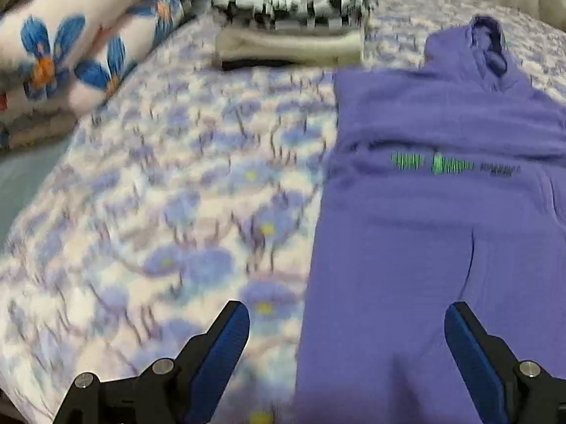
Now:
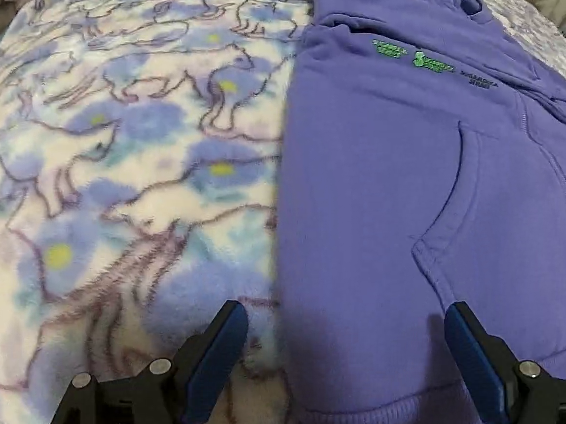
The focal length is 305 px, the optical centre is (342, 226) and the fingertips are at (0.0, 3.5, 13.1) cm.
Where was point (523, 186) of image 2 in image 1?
[533, 287]
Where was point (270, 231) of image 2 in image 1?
[296, 360]
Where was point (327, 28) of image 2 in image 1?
[347, 155]
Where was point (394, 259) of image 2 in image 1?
[399, 364]
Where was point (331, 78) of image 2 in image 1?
[351, 212]
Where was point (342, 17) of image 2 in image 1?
[360, 137]
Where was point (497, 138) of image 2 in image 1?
[513, 237]
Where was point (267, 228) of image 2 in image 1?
[295, 358]
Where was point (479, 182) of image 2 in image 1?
[482, 296]
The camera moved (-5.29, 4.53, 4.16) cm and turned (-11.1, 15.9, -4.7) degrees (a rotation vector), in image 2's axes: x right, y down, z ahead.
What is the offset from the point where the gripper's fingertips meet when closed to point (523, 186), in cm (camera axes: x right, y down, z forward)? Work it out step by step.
Match in image 1: (533, 287)
Lens distortion: large, but it has little effect on this depth
Without the rotation = (533, 287) rotated by (11.1, -15.9, 4.7) degrees = (425, 233)
Disparity in x = 425 − 523 = -98 px
Pixels from centre = 425 − 342 = 83 px
Depth = (focal length × move right − pixels from centre × move ahead) ÷ disparity = (305 × (-5.29) − 83 × 4.16) ÷ (-98) = (-1613.45 − 345.28) ÷ (-98) = -1958.73 ÷ (-98) = 20.0 cm
Right of the camera ≈ 13.7 cm
Down from the camera ≈ -3.1 cm
From the fingertips = (right, down, depth) − fingertips = (13.7, -3.1, 20.0) − (0.0, 3.5, 13.1) = (13.7, -6.6, 6.9) cm
Is that point where the fingertips would close? no
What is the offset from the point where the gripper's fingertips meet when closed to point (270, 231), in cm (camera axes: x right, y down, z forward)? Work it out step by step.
Match in image 1: (296, 360)
Lens distortion: small
Without the rotation = (296, 360) rotated by (11.1, -15.9, 4.7) degrees = (200, 295)
Disparity in x = 200 − 270 = -70 px
Pixels from centre = 200 − 342 = -142 px
Depth = (focal length × move right − pixels from centre × move ahead) ÷ disparity = (305 × (-5.29) − (-142) × 4.16) ÷ (-70) = (-1613.45 − (-590.72)) ÷ (-70) = -1022.73 ÷ (-70) = 14.6 cm
Right of the camera = (x − centre x) × depth ÷ focal length = (270 − 342) × 14.6 ÷ 305 = -3.4 cm
Down from the camera = (y − centre y) × depth ÷ focal length = (231 − 226) × 14.6 ÷ 305 = 0.2 cm
From the fingertips = (right, down, depth) − fingertips = (-3.4, 0.2, 14.6) − (0.0, 3.5, 13.1) = (-3.4, -3.3, 1.5) cm
Is that point where the fingertips would close? no
